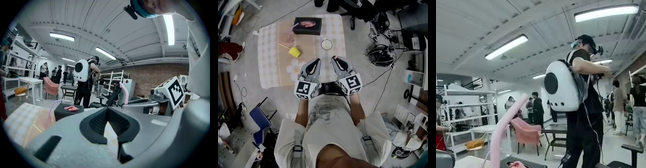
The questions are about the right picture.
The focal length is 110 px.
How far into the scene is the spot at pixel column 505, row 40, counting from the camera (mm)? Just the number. 2953
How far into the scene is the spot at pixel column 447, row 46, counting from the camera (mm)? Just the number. 2217
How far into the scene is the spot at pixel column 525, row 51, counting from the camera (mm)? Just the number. 3827
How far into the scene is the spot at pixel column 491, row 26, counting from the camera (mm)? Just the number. 2272
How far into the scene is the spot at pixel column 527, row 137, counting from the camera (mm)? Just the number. 2282
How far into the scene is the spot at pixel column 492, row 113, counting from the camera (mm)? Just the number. 3703
